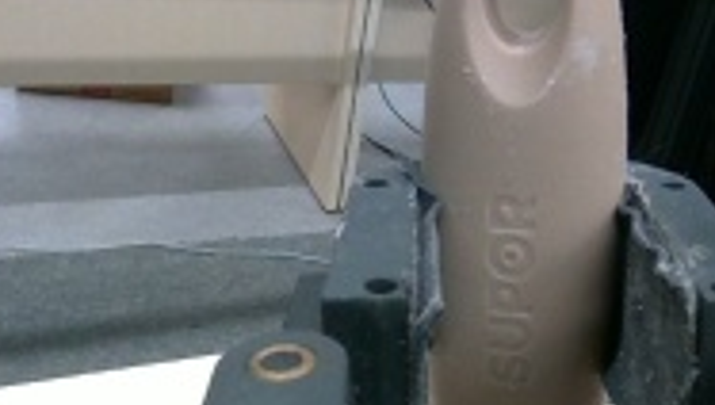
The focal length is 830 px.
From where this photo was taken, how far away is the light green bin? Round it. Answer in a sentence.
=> I'd need a view that shows the light green bin, and this one doesn't.
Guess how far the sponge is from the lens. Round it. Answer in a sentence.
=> This image doesn't seem to have a sponge in it.
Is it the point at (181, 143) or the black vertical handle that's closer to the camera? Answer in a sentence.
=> I can't answer that: there isn't a black vertical handle in the photo.
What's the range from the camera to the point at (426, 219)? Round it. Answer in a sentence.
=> The camera is 0.1 meters from the point at (426, 219).
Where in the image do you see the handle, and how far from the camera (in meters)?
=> (521, 212), 0.1 meters
